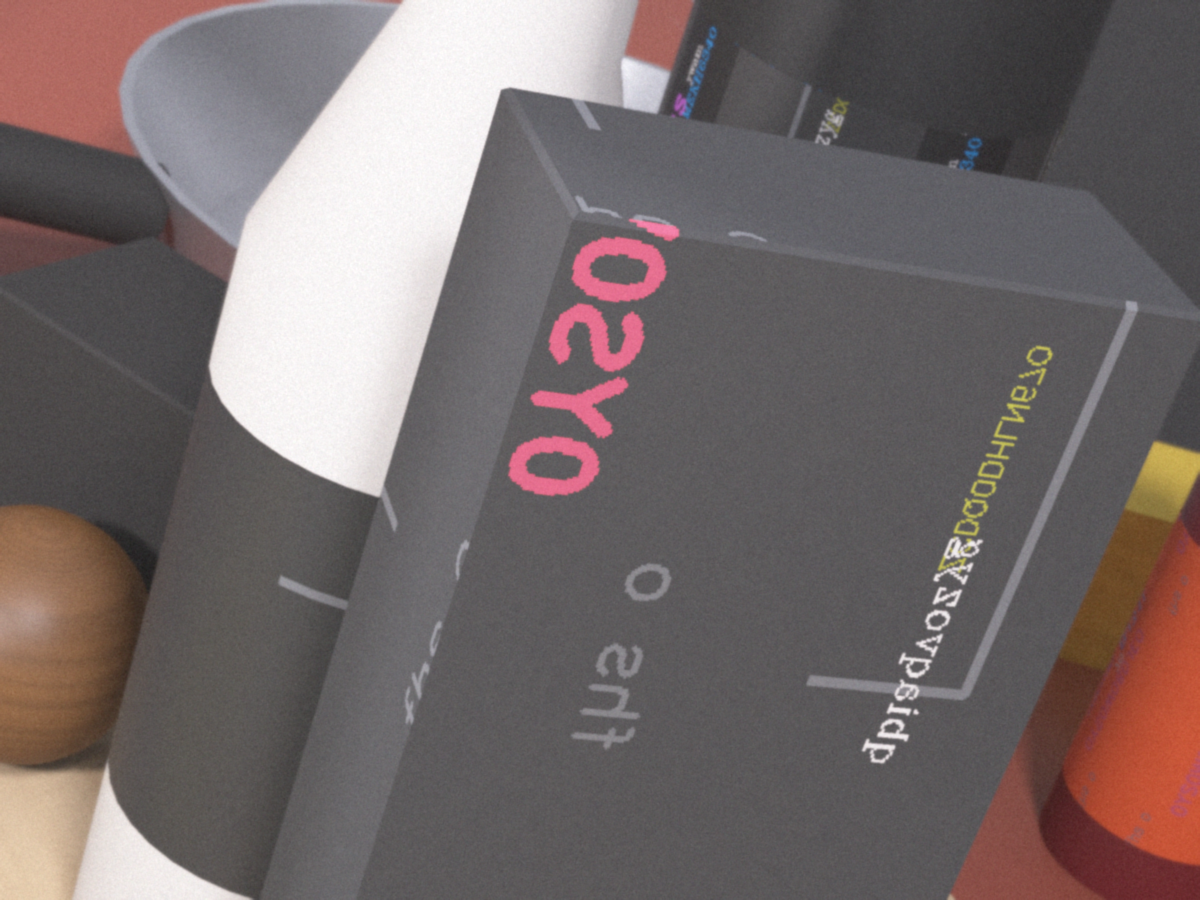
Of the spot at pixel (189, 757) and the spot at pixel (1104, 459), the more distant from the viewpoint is the spot at pixel (189, 757).
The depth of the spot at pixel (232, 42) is 0.728 m.
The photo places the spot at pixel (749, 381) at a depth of 0.307 m.
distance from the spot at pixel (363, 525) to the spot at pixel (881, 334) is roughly 0.097 m
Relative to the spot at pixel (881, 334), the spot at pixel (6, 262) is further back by 0.349 m.
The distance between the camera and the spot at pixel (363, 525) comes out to 0.374 m.
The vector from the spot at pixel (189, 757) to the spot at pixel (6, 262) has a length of 0.288 m.
